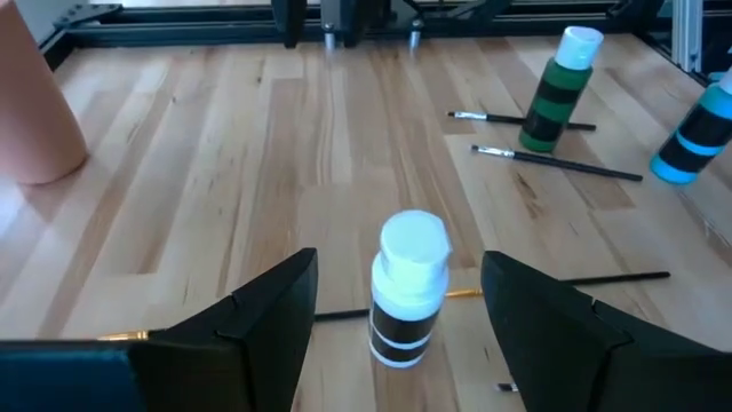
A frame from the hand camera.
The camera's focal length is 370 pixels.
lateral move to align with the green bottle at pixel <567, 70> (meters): 0.14 to the right
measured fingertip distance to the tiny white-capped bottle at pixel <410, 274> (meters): 0.03
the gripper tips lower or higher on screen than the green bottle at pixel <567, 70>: lower
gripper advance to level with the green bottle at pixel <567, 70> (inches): 8
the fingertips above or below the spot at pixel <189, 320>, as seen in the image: above
